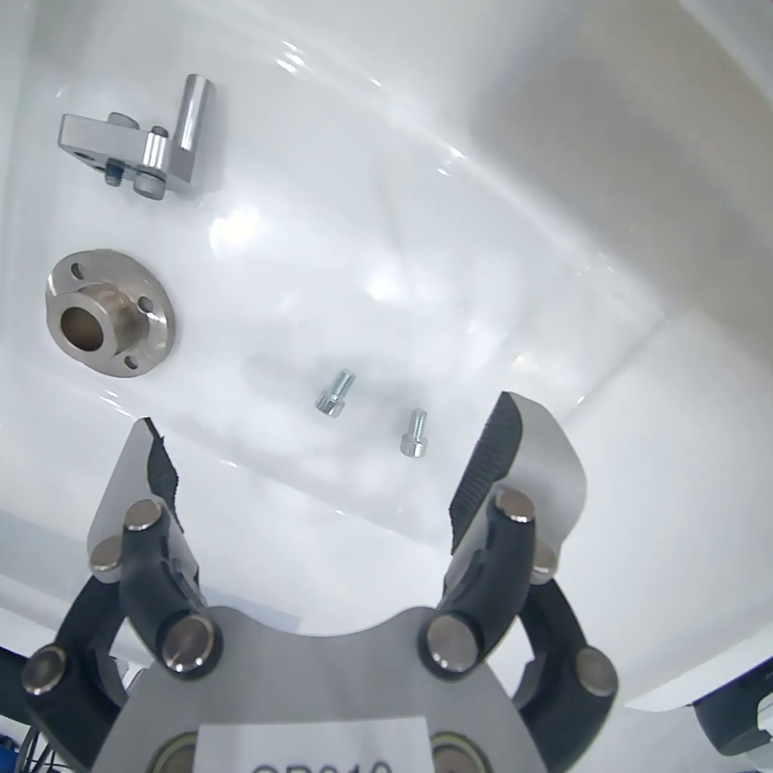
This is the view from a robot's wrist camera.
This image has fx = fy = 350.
If a printed copy of the photo were rotated by 180 degrees twice, where would the flanged bushing be, left or right? -> left
To set a sponge in the same half of the image as the pin, should the robot put it in the left or right half? -> left
